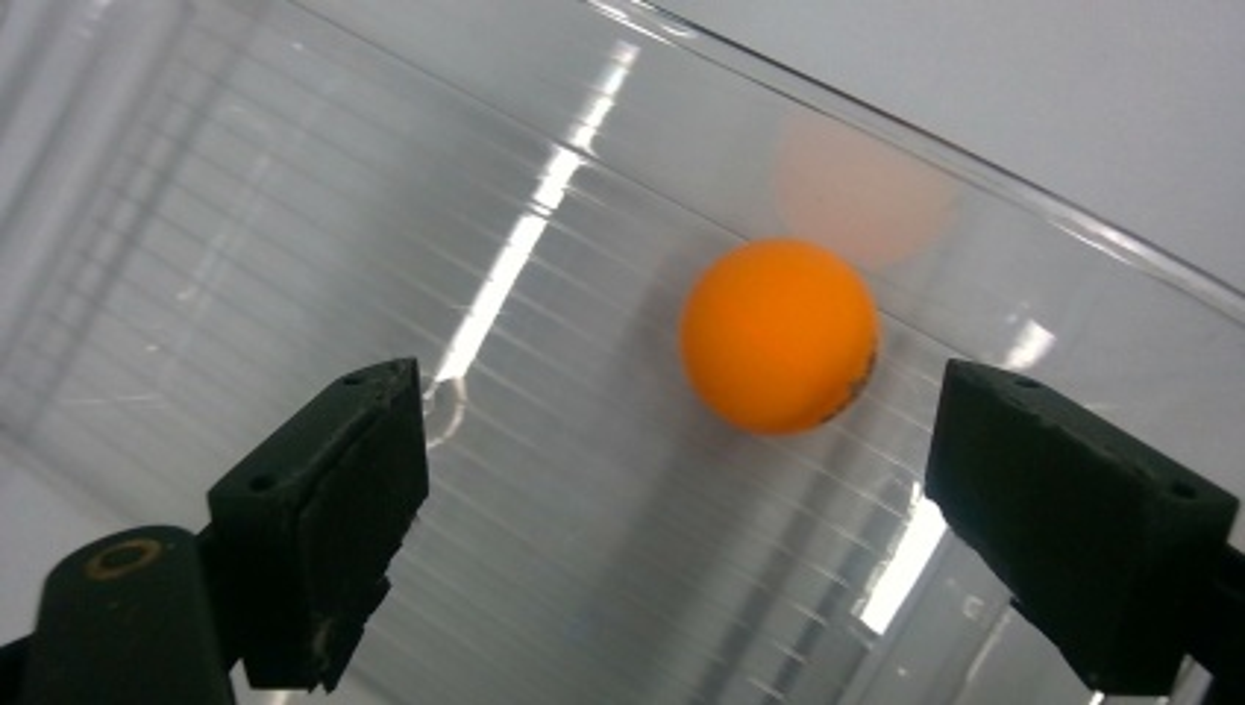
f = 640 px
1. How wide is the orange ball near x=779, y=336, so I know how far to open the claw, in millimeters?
39 mm.
